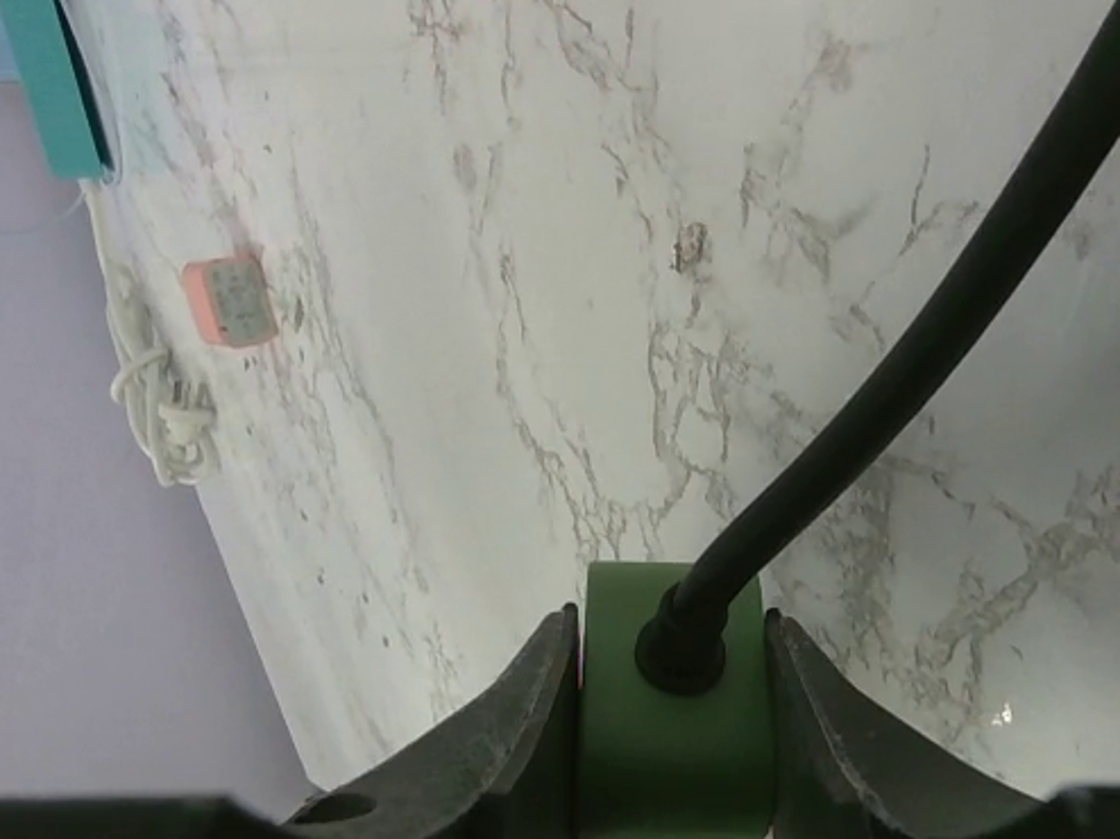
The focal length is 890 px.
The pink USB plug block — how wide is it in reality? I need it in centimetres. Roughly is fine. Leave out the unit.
4
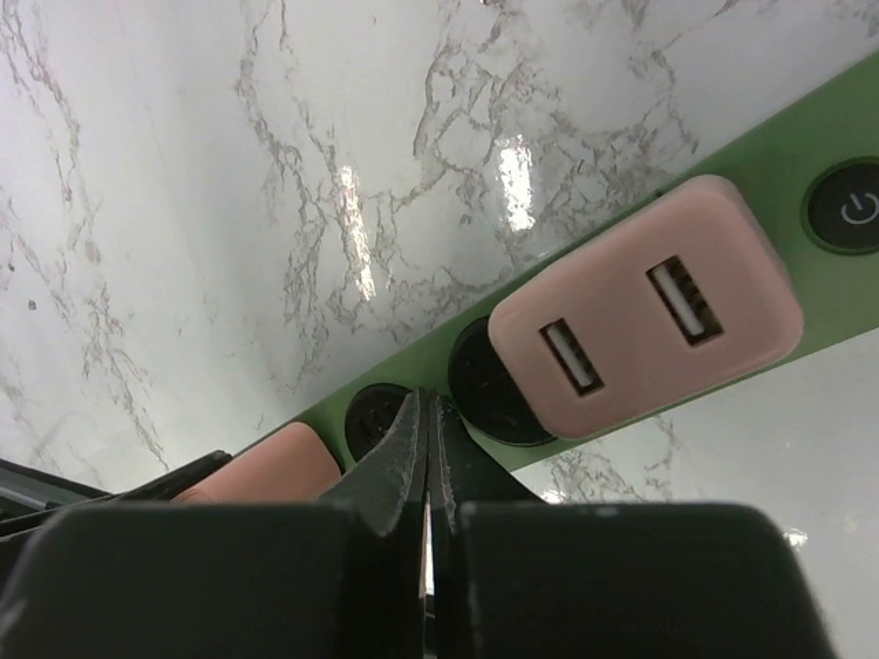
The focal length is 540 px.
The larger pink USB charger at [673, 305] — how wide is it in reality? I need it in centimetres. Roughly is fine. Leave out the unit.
4
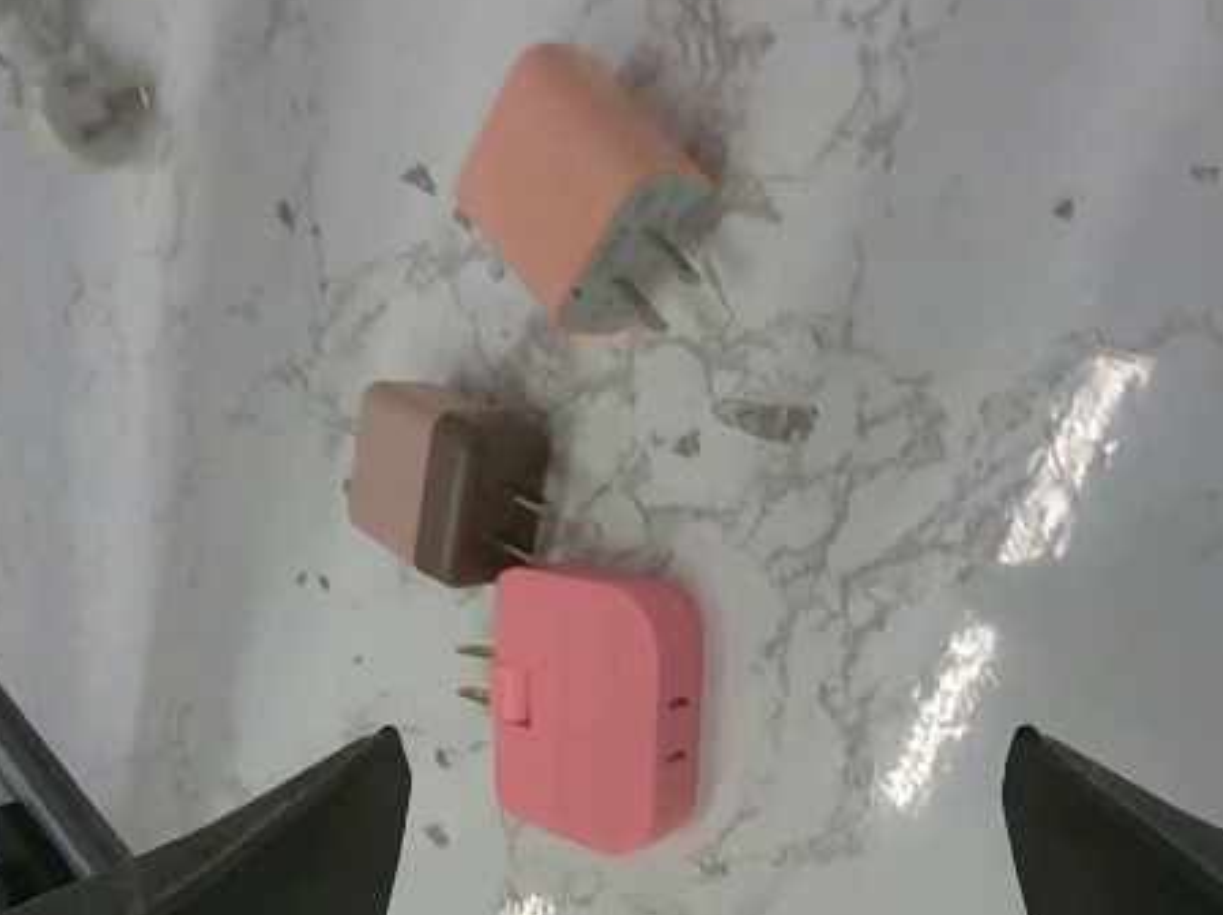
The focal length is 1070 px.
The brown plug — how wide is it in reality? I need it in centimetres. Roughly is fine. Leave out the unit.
5
